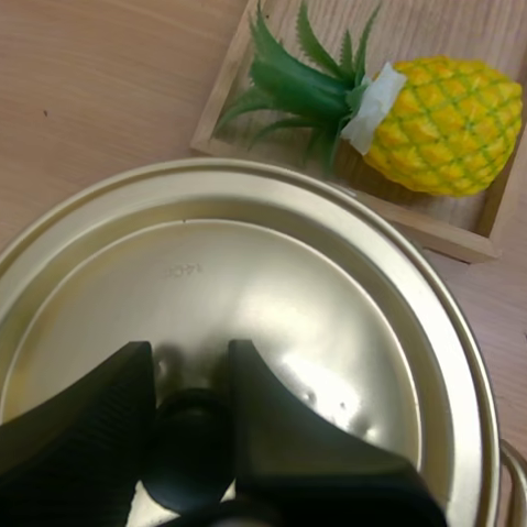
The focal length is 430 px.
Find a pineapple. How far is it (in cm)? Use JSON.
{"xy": [434, 122], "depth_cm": 17.2}
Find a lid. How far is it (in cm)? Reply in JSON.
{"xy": [188, 256], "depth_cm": 14.2}
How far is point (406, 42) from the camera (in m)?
0.232
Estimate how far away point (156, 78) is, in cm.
23.7
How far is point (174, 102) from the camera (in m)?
0.236
